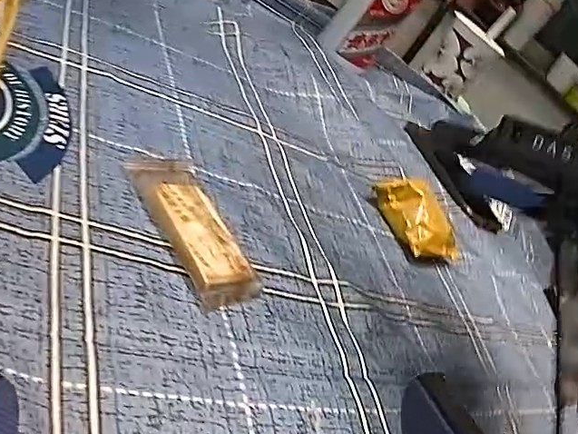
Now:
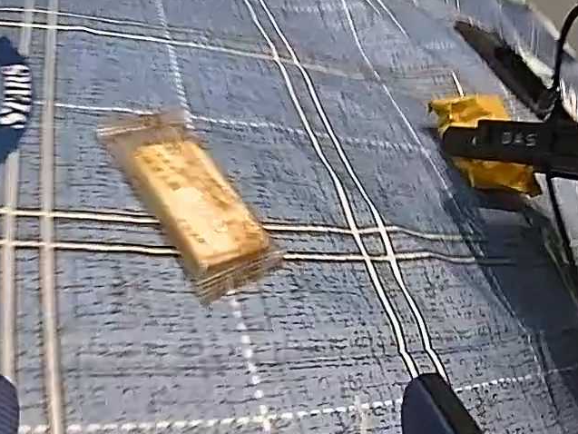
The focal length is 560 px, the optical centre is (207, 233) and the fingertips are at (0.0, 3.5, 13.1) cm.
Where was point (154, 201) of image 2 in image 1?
[168, 228]
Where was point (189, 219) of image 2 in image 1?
[196, 246]
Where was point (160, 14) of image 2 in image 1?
[169, 76]
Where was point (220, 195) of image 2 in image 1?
[219, 233]
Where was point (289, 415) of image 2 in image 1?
[264, 406]
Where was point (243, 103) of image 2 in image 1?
[233, 164]
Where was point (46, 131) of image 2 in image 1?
[82, 155]
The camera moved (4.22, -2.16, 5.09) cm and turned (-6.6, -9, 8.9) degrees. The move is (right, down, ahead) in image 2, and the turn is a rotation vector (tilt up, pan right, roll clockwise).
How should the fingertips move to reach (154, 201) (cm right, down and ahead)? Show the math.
In image 1: (168, 228)
Lens distortion: small
With the camera's turn undone = (168, 228) rotated by (6.6, 9, -8.9) degrees = (251, 163)
Shift in x = 251 − 154 = 97 px
Pixels from centre = 251 − 207 = 44 px
Depth = (focal length × move right − pixels from centre × move ahead) / shift = (560 × 4.22 − 44 × 5.09) / 97 = (2363.2 − 223.96) / 97 = 2139.24 / 97 = 22.1 cm
Right of the camera = (x − centre x) × depth / focal length = (154 − 207) × 22.1 / 560 = -2.1 cm
Down from the camera = (y − centre y) × depth / focal length = (201 − 233) × 22.1 / 560 = -1.3 cm
Offset = (right, down, depth) − fingertips = (-2.1, -1.3, 22.1) − (0.0, 3.5, 13.1) = (-2.1, -4.8, 9.0) cm
Between the fingers? no
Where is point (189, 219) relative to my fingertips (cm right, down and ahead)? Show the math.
In image 1: (196, 246)
Lens distortion: small
With the camera's turn undone = (196, 246) rotated by (6.6, 9, -8.9) degrees = (281, 176)
Shift in x = 281 − 189 = 92 px
Pixels from centre = 281 − 207 = 74 px
Depth = (focal length × move right − pixels from centre × move ahead) / shift = (560 × 4.22 − 74 × 5.09) / 92 = (2363.2 − 376.66) / 92 = 1986.54 / 92 = 21.6 cm
Right of the camera = (x − centre x) × depth / focal length = (189 − 207) × 21.6 / 560 = -0.7 cm
Down from the camera = (y − centre y) × depth / focal length = (219 − 233) × 21.6 / 560 = -0.5 cm
Offset = (right, down, depth) − fingertips = (-0.7, -0.5, 21.6) − (0.0, 3.5, 13.1) = (-0.7, -4.0, 8.5) cm
Between the fingers? no
